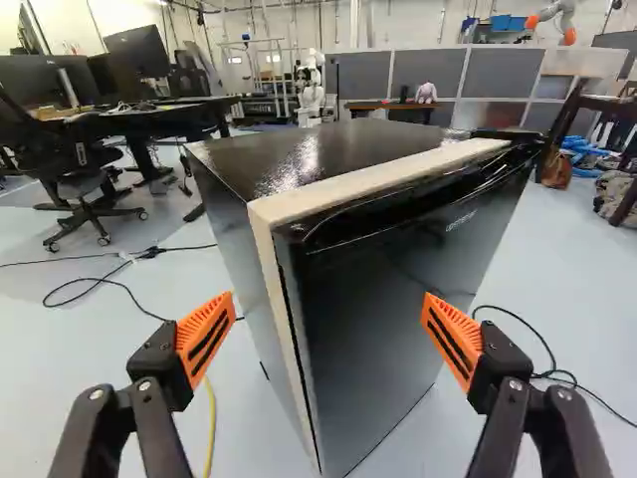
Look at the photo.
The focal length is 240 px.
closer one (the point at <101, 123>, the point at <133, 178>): the point at <101, 123>
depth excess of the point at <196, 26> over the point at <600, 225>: 305cm
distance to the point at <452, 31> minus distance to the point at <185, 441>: 470cm
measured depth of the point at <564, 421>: 9cm
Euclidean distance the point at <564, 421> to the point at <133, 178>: 381cm
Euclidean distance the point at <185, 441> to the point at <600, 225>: 278cm
